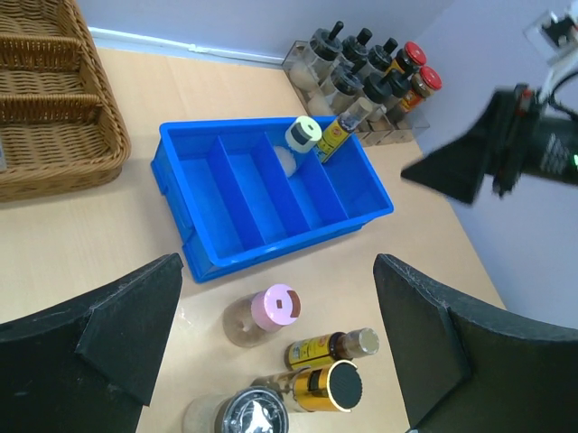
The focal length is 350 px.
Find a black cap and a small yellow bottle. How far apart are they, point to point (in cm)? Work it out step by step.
Black cap: at (326, 44), depth ~ 66.6 cm
Small yellow bottle: at (348, 121), depth ~ 57.3 cm
Offset in the image plane ~ 17.5 cm
Depth offset = 66.6 - 57.3 = 9.3 cm
Total distance = sqrt(offset in the image plane**2 + depth offset**2) = sqrt(17.5**2 + 9.3**2) = 19.8 cm
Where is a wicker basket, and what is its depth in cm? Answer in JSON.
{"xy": [63, 131], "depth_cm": 44.9}
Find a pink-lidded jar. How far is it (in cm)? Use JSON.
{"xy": [256, 316], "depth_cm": 39.1}
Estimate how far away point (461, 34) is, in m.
0.80
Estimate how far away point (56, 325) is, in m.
0.08
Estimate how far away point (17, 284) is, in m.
0.36
